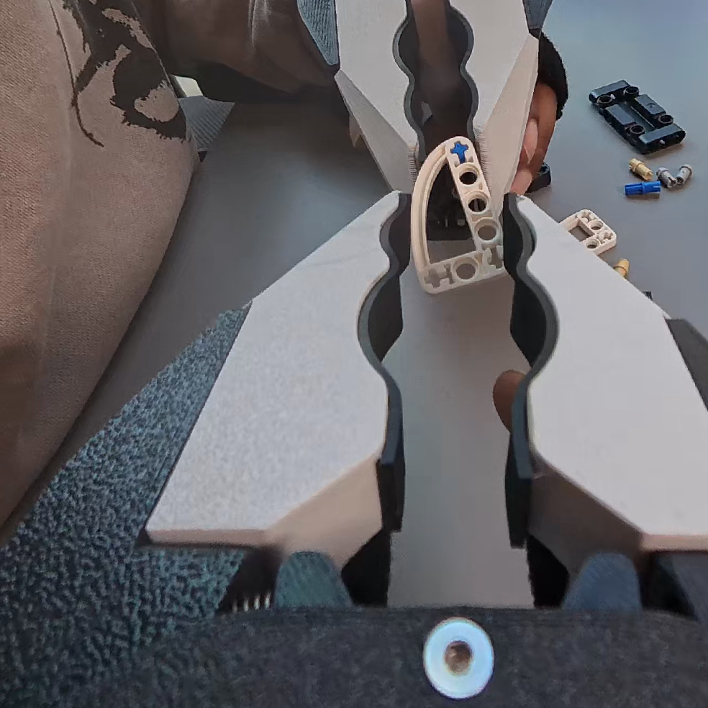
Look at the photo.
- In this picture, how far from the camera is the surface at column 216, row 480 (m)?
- By my estimate, the surface at column 216, row 480 is 0.076 m from the camera.
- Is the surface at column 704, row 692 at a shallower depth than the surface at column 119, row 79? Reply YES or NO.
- YES
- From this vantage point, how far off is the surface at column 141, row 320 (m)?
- The distance from the camera to the surface at column 141, row 320 comes out to 0.290 m.
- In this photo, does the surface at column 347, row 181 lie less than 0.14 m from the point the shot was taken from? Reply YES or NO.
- NO
